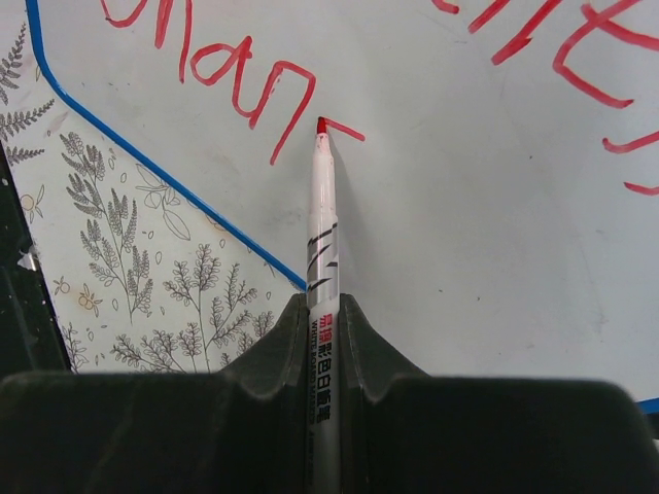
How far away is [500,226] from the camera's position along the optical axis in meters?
0.13

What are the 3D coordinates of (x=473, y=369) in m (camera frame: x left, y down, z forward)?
(-0.063, 0.052, 0.176)

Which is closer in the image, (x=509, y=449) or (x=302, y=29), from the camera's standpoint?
(x=509, y=449)

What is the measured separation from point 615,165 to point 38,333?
0.28 meters

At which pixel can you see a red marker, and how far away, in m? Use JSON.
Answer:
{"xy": [323, 216], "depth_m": 0.129}

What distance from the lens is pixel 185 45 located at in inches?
5.72

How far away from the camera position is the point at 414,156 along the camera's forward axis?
0.13 metres

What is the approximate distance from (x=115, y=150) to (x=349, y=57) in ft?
0.52

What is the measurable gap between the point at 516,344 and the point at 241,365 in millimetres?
121

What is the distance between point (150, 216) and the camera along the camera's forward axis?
22.0cm

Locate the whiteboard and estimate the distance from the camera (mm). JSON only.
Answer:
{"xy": [494, 268], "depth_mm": 143}

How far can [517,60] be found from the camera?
103 millimetres

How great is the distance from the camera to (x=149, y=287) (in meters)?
0.22

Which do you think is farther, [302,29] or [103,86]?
[103,86]

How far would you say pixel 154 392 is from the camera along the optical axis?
1.25 inches

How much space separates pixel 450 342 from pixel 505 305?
0.03 m

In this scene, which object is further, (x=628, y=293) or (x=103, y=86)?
(x=103, y=86)

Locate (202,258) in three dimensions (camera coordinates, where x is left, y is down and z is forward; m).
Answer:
(0.069, 0.004, 0.220)

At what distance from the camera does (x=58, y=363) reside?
23.1 cm
